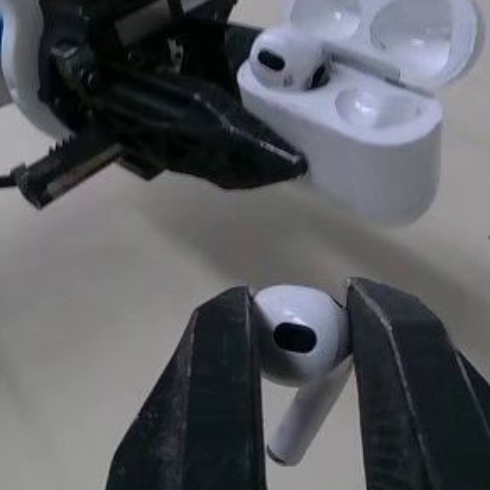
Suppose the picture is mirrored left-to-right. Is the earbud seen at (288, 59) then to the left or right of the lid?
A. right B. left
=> A. right
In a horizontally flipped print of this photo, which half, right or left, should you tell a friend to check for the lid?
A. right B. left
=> B. left
